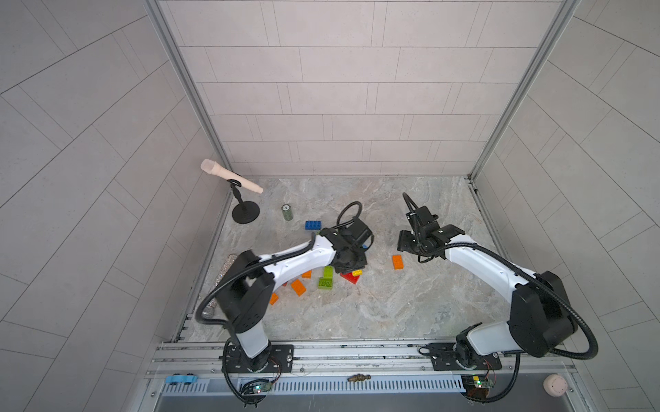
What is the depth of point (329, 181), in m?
1.194
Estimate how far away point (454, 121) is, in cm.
102.1
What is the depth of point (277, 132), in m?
1.068
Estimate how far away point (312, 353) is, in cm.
75.4
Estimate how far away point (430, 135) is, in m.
1.087
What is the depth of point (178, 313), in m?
0.854
